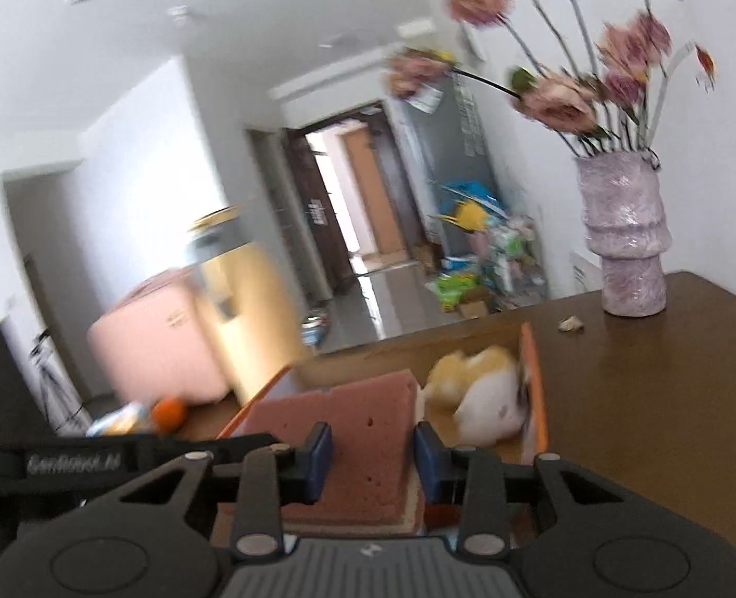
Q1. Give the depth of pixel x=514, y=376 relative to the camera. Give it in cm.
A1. 37.2 cm

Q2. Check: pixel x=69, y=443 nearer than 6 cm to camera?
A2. Nope

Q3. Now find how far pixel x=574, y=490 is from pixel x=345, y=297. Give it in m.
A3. 4.234 m

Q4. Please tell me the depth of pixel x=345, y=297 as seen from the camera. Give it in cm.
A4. 430.2 cm

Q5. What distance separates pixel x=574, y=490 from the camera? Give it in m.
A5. 0.080 m

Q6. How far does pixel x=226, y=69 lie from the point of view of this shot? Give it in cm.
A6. 311.6 cm

